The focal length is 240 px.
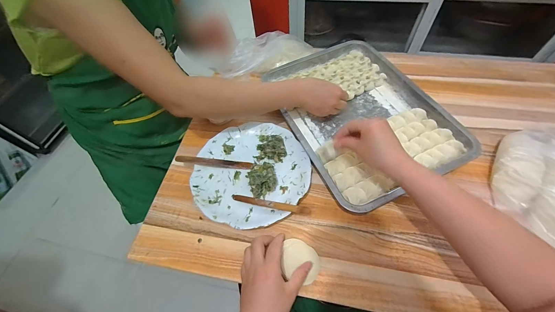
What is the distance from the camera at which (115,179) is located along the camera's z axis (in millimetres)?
585

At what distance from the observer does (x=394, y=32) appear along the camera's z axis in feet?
3.41

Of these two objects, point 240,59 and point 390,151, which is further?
point 240,59

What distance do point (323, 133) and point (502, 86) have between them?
0.43 meters

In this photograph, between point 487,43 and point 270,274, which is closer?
point 270,274

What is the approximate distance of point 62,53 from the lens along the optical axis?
1.394 feet

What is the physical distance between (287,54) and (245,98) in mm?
262

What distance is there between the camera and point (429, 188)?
31.0 centimetres

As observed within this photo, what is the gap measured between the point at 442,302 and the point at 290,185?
279mm

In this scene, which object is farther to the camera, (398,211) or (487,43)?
(487,43)

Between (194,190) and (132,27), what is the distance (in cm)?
27.1

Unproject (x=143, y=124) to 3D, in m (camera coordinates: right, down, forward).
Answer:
(-0.323, -0.076, 0.577)

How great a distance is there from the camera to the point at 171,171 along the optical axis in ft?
1.60

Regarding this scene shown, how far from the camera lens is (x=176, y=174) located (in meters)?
0.48

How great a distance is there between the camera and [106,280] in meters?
1.17

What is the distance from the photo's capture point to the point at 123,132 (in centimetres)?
56.5

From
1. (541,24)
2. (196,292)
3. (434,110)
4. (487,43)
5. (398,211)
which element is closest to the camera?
(398,211)

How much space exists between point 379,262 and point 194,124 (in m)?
0.45

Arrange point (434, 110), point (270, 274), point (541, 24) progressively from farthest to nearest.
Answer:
point (541, 24) > point (434, 110) > point (270, 274)

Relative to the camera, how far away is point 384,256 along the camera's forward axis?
14.90 inches

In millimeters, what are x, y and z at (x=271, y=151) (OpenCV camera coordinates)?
(-11, -8, 456)

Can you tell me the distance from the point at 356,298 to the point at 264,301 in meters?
0.14

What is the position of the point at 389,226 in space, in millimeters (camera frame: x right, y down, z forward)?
(188, 118, 401)
